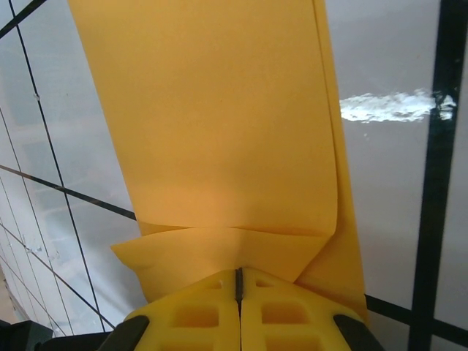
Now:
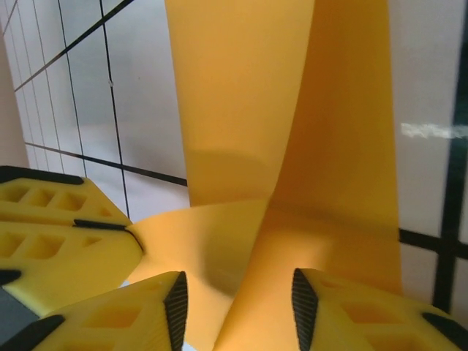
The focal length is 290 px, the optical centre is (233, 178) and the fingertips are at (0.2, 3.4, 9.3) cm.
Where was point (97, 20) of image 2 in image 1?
[9, 20]
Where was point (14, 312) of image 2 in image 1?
out of view
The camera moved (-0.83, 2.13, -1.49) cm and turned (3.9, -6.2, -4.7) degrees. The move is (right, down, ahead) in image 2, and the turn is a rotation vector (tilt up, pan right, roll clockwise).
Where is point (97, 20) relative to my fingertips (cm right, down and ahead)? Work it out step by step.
Same point in image 1: (9, 20)
Lens distortion: small
Without the rotation = (9, 20) rotated by (-3.9, 6.2, 4.7) degrees = (73, 40)
Disparity in x = 73 - 97 = -24 px
Pixels from centre = 73 - 233 = -160 px
Depth = (focal length * move right - pixels from centre * move ahead) / disparity = (290 * (-0.83) - (-160) * (-1.49)) / (-24) = (-240.7 - 238.4) / (-24) = -479.1 / (-24) = 20.0 cm
Right of the camera ~ -9.5 cm
Down from the camera ~ -11.1 cm
Offset = (right, down, depth) - fingertips = (-9.5, -11.1, 20.0) - (0.2, 3.4, 9.3) = (-9.7, -14.5, 10.7) cm
Between the fingers? no
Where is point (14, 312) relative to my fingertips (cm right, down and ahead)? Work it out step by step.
Same point in image 1: out of view, so can't triangulate
Depth by eye ~ 9.4 cm
Right of the camera = (x - centre x) * depth / focal length = (14 - 233) * 9.4 / 290 = -7.1 cm
Down from the camera = (y - centre y) * depth / focal length = (312 - 178) * 9.4 / 290 = 4.3 cm
Offset = (right, down, depth) - fingertips = (-7.1, 4.3, 9.4) - (0.2, 3.4, 9.3) = (-7.3, 0.9, 0.1) cm
Between the fingers? no
